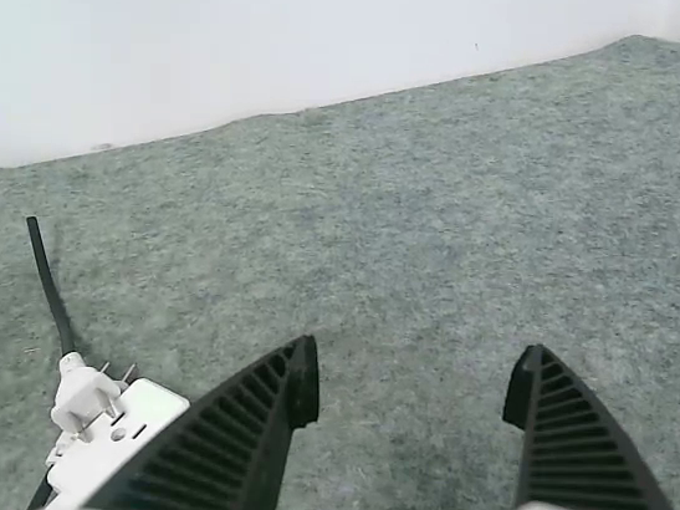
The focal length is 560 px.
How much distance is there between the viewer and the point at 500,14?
1.466ft

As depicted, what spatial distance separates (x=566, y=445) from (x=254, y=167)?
326mm

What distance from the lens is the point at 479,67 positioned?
47.2cm

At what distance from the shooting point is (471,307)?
275 mm

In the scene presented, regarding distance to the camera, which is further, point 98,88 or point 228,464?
point 98,88

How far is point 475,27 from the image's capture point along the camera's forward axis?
1.473ft

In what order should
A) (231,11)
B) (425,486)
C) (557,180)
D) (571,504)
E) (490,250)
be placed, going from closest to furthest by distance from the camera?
(571,504) < (425,486) < (490,250) < (557,180) < (231,11)

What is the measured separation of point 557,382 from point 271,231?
0.801 ft

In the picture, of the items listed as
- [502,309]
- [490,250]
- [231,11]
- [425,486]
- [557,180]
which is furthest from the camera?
[231,11]

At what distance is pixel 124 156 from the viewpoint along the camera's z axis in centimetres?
41.8

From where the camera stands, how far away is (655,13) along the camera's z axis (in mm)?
480

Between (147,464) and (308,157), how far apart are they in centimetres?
32.2

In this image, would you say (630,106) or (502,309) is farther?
(630,106)

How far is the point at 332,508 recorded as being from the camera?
20.7 centimetres

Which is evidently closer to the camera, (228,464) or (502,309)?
(228,464)

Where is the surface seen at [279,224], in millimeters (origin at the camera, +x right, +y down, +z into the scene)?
(-37, -18, 339)

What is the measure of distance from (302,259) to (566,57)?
317mm

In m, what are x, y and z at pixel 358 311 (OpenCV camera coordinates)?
(0.009, 0.028, 0.279)

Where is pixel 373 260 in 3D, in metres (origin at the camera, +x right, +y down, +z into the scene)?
(0.018, 0.003, 0.307)

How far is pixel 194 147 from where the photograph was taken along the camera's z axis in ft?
1.368

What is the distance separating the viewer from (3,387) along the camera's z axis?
258mm

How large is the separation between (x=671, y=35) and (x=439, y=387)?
43.2 cm

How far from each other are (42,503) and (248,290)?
128mm
